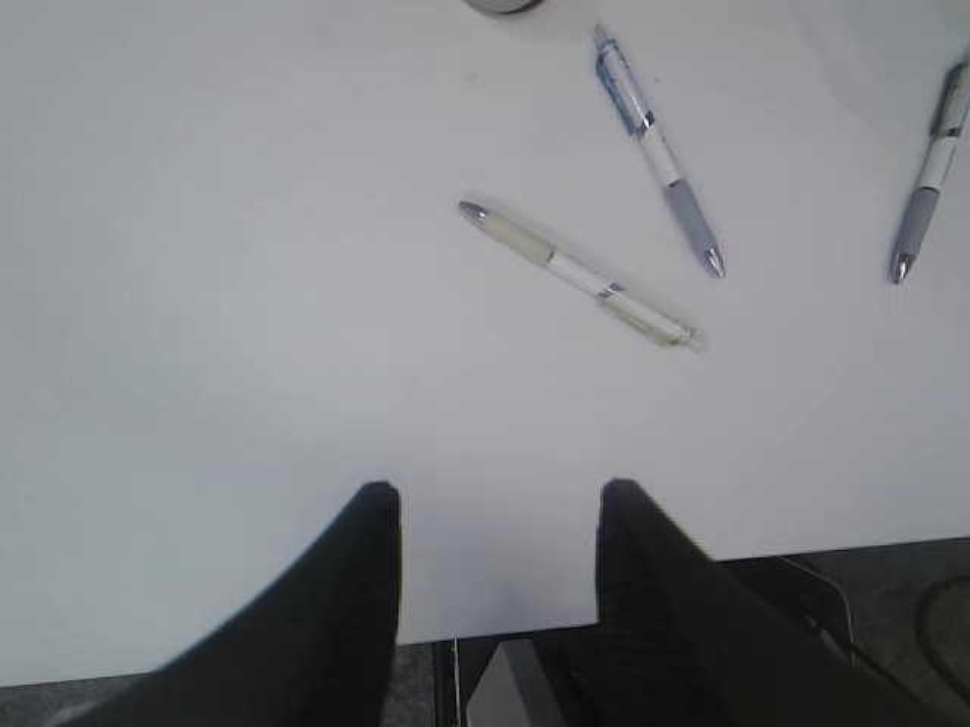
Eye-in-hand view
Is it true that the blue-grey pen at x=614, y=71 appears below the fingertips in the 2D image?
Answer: no
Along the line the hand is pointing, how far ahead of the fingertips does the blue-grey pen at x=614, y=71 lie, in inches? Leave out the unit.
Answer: 12.4
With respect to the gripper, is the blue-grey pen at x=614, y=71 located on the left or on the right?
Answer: right
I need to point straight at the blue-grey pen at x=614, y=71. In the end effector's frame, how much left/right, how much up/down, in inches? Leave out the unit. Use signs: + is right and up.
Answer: (2.5, 2.5)
